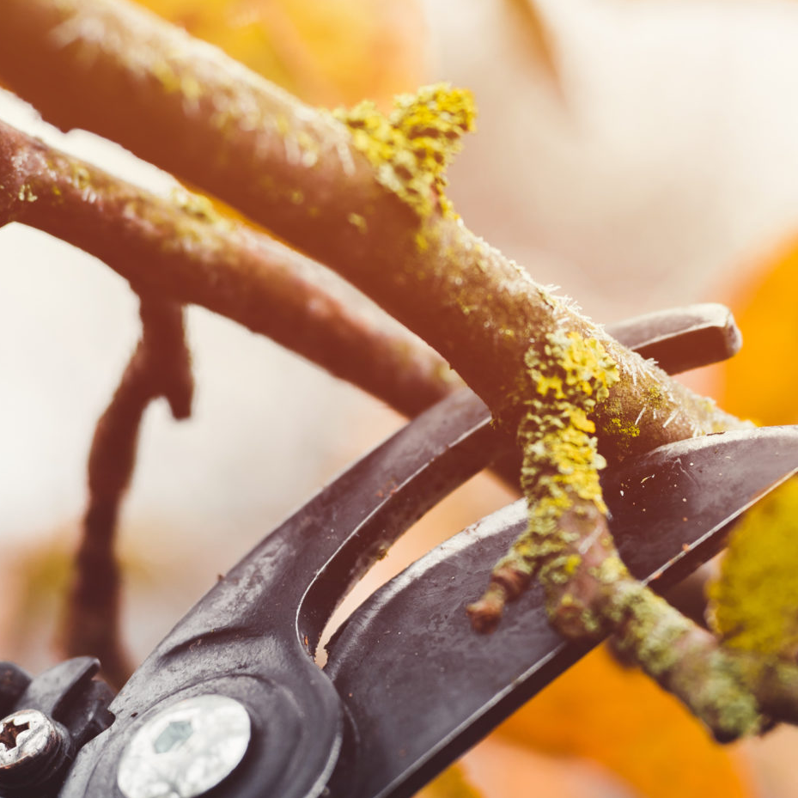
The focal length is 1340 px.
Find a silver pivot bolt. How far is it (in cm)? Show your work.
Position in the image: (185, 751)
Edges: (121, 793), (248, 709)
Size in the image = √((248 - 121)² + (793 - 709)²) = 152 px
Actual size ≈ 1.4 cm
Depth = focal length × actual size / size in the image = 1340 × 1.4 / 152 = 12.3 cm
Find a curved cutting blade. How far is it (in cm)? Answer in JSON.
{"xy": [499, 670], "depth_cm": 11.1}
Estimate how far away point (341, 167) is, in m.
0.10
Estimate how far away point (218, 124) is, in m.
0.10
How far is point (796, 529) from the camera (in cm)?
9.4
